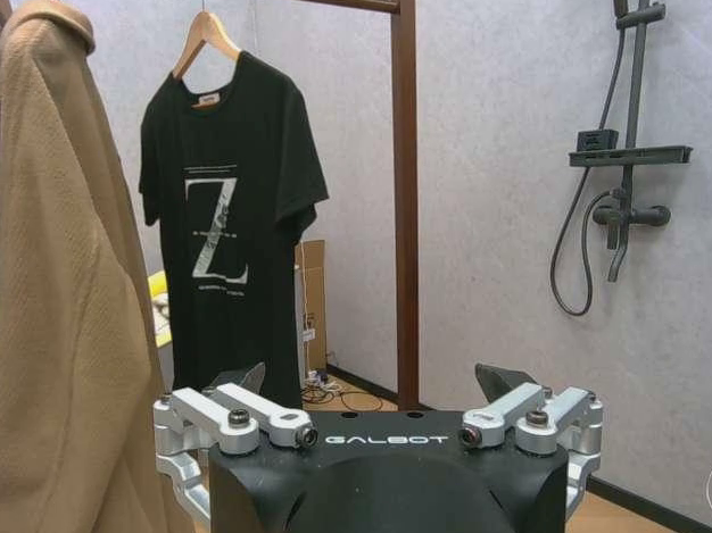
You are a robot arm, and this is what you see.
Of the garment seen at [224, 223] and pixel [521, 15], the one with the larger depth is pixel [521, 15].
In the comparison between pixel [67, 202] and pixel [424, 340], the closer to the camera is pixel [67, 202].
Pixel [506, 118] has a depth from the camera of 5.1ft.
